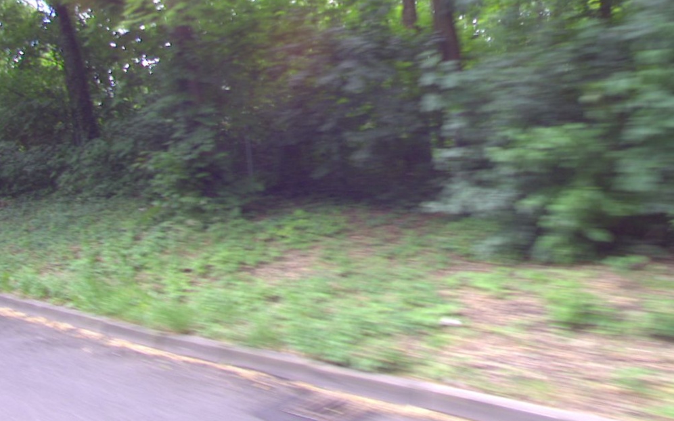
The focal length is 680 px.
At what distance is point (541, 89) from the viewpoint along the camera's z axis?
666cm

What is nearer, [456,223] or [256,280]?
[256,280]

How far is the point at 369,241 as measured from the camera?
363 inches

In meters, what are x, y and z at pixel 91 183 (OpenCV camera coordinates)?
(-5.62, -0.61, 15.31)

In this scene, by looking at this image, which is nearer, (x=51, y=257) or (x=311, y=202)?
(x=51, y=257)

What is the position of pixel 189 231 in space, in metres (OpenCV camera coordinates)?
(-2.29, 0.31, 10.44)

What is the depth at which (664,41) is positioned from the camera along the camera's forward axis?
269 inches

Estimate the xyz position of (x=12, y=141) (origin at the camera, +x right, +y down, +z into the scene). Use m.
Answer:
(-9.74, -2.03, 20.01)

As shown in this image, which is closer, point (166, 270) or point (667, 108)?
point (667, 108)

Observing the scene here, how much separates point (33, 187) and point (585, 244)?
14061mm

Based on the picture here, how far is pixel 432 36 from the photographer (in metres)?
9.80

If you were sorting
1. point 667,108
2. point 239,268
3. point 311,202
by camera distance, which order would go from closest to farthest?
point 667,108 → point 239,268 → point 311,202

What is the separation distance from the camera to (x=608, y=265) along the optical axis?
6313 mm

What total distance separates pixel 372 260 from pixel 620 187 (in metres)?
2.96

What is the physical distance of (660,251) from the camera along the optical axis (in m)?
6.31

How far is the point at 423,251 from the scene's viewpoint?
7.86 meters

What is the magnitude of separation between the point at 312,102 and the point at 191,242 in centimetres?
389

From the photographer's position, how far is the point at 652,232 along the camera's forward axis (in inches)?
272

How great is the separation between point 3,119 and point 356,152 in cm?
1756

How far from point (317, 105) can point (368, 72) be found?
112cm

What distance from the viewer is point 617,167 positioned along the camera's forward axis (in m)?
6.60

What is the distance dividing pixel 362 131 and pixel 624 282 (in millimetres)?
5524

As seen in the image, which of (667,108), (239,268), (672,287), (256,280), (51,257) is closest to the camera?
(672,287)
